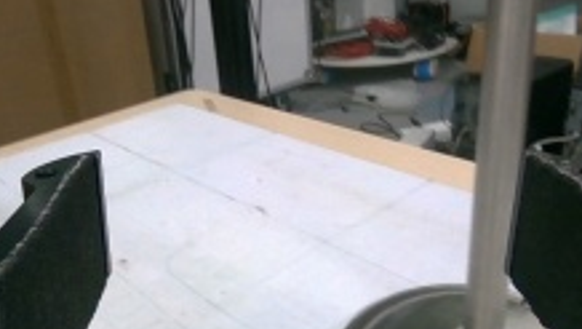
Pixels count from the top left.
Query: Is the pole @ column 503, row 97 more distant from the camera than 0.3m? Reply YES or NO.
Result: NO
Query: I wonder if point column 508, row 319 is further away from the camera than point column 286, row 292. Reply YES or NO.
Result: NO
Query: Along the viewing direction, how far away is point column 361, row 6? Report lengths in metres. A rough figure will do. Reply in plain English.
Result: That's 3.36m.
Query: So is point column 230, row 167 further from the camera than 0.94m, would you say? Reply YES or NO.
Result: NO
